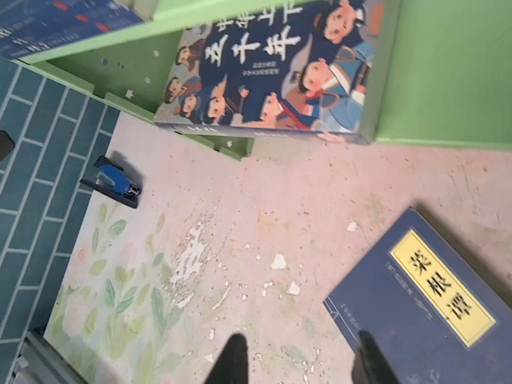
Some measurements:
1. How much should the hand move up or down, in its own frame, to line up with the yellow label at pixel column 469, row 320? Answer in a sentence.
The gripper's vertical error to the yellow label at pixel column 469, row 320, expressed in its own frame, is 155 mm down.
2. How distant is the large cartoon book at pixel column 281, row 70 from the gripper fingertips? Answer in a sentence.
The large cartoon book at pixel column 281, row 70 is located 217 mm from the end effector's fingertips.
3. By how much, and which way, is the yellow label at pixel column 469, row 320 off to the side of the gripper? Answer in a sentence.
The side offset from the fingertips to the yellow label at pixel column 469, row 320 works out to 145 mm right.
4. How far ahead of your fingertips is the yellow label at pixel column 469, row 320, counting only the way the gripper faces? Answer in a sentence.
Along where the gripper points, the separation between its tips and the yellow label at pixel column 469, row 320 is 133 mm.
